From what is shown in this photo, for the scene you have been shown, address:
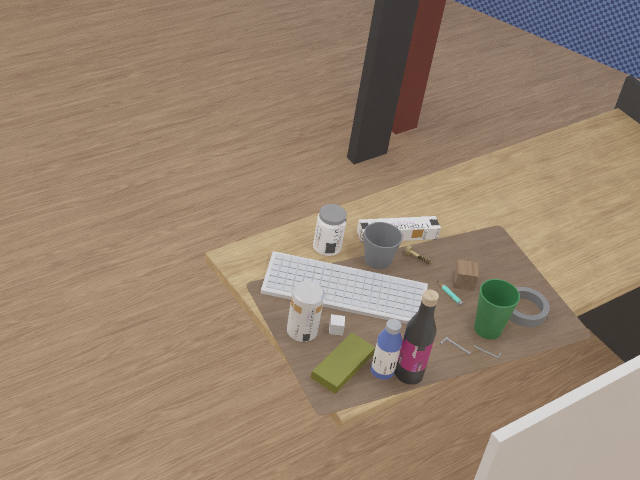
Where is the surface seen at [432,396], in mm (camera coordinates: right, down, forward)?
(335, 467, 3121)

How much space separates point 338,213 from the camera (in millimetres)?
2351

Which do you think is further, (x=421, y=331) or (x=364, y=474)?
(x=364, y=474)

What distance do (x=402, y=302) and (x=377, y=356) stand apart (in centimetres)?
21.6

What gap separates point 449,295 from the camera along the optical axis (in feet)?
7.71

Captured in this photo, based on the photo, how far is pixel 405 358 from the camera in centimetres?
210.5

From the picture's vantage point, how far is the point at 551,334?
2306 millimetres

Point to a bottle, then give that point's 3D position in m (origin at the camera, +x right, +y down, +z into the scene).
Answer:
(387,350), at (0.135, 0.220, 2.089)

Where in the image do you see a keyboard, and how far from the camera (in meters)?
[346, 287], 2.310 meters

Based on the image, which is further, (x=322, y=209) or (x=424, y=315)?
(x=322, y=209)

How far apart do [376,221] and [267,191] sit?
1322mm

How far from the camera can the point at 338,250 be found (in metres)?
2.40

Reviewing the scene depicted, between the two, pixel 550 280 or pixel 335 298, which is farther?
pixel 550 280

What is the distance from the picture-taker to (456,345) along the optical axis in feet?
7.35

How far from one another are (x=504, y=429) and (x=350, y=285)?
0.74 m

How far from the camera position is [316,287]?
2.15 meters

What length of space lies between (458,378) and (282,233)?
1003mm

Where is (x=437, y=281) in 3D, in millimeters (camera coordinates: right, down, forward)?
(267, 94, 2378)

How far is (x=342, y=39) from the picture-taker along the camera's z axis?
457.2cm
